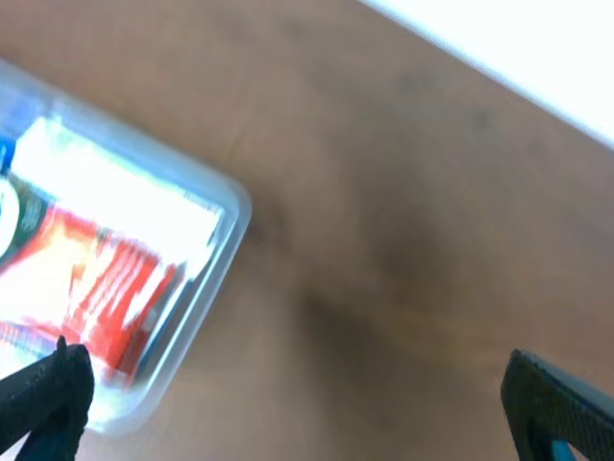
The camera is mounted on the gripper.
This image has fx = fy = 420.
Distance of point 255,249 from the lens? (Unit: cm) No need to be exact. Tell me briefly.
Measured from the camera, point 255,249 is 33 cm away.

Distance of point 275,297 relative to point 398,281? (Unit: cm) No need to be exact. Tell me briefly.
Taking depth into account, point 398,281 and point 275,297 are 11 cm apart.

Find which of point 275,297 and point 376,220 lies farther from the camera. Tell me briefly.
Between point 376,220 and point 275,297, the one that lies farther from the camera is point 376,220.

Say how far point 47,64 is from point 255,249. (Unit: cm) No need to be exact. Tell me briefly.
Point 47,64 and point 255,249 are 23 cm apart.

How much distance separates the camera from point 47,64? (Unit: cm) No need to be exact. Tell me briefly.
The depth of point 47,64 is 33 cm.

Could you estimate how much farther point 613,108 is from the camera than point 502,268? (Unit: cm) No need to be exact. Tell me briefly.
From the viewpoint, point 613,108 is farther than point 502,268 by approximately 9 cm.

Depth to point 398,281, please. (Unit: cm) No need to be exact. Tell me briefly.
Point 398,281 lies at roughly 35 cm from the camera.

